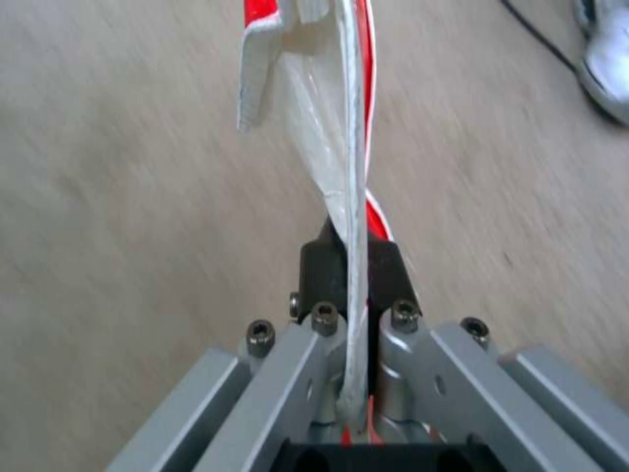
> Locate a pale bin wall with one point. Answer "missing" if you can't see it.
missing
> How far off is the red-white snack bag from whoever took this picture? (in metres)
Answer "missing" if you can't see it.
0.125 m
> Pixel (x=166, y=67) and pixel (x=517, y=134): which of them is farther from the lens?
Pixel (x=517, y=134)
